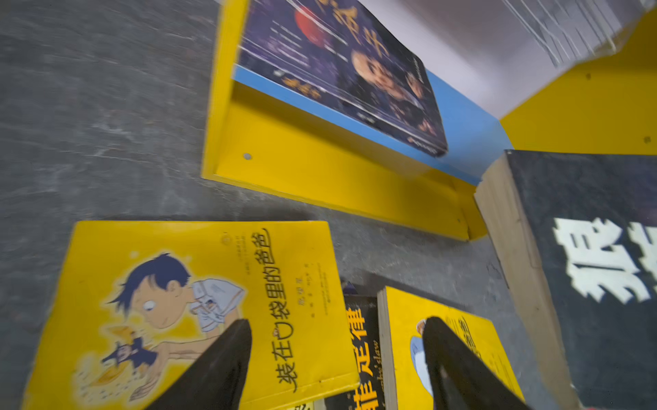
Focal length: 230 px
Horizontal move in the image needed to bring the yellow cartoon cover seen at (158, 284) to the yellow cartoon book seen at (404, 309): right.
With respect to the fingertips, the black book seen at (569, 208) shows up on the right side of the frame.
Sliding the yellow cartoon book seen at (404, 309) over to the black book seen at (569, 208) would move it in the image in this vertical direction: up.
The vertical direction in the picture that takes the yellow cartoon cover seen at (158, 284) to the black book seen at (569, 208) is up.
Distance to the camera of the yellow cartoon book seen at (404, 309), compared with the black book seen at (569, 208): farther.
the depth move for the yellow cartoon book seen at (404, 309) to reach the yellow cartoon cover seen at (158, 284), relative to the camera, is closer
